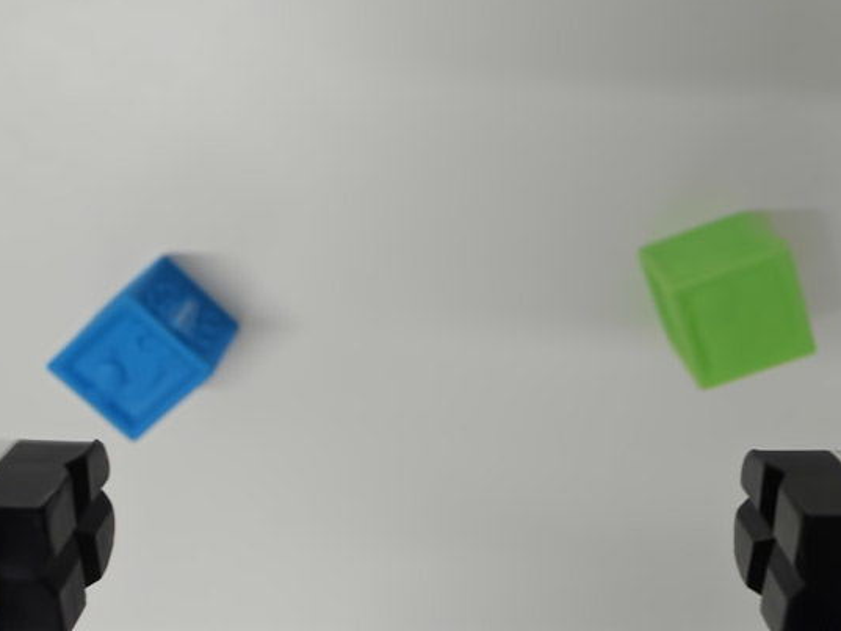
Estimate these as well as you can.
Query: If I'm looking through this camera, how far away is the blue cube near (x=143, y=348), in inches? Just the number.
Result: 14.3
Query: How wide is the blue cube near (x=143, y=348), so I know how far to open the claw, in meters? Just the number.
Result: 0.074
